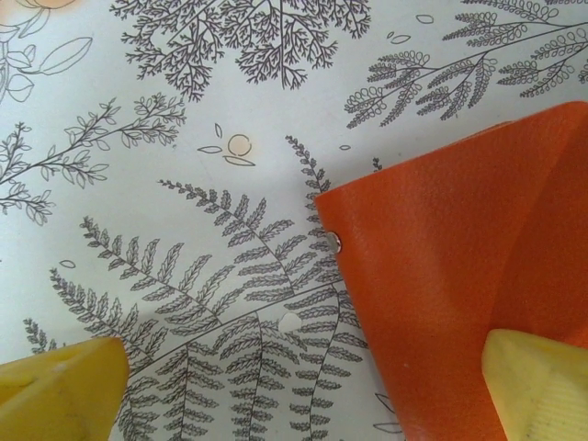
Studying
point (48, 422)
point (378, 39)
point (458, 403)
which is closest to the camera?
point (48, 422)

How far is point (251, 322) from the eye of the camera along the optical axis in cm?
11.2

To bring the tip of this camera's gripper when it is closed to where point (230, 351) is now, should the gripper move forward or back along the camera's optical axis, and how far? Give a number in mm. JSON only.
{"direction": "forward", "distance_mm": 18}

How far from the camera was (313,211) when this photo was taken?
0.113 meters

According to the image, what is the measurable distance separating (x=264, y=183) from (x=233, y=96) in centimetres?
3.1

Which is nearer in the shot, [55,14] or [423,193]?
[423,193]

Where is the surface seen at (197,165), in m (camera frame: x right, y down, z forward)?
(-0.032, -0.018, 0.115)

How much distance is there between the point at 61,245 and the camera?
0.116 metres

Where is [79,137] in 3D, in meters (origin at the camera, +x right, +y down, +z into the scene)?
(-0.073, -0.028, 0.118)

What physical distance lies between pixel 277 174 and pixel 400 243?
4.4cm

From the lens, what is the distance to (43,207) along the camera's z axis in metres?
0.118

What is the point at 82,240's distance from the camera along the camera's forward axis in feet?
0.381

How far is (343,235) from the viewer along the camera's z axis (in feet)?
0.331

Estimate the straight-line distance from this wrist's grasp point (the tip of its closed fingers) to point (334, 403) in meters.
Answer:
0.028

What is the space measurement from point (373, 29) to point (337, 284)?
0.082 meters

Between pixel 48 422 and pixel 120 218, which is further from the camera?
pixel 120 218

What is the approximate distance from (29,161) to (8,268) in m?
0.036

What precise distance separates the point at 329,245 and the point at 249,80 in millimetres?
60

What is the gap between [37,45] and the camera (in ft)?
0.398

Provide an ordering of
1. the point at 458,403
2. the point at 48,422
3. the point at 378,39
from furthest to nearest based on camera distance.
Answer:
the point at 378,39
the point at 458,403
the point at 48,422

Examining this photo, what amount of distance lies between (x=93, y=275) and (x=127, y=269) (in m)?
0.012

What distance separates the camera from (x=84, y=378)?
78mm

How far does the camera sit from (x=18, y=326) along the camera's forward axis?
0.116m

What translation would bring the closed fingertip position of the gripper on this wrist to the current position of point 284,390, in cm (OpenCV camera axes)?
(-0.6, 1.8, 1.6)

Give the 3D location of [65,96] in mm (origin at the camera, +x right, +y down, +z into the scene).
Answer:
(-78, -42, 120)

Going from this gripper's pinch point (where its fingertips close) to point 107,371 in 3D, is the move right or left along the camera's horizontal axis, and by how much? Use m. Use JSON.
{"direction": "left", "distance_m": 0.048}
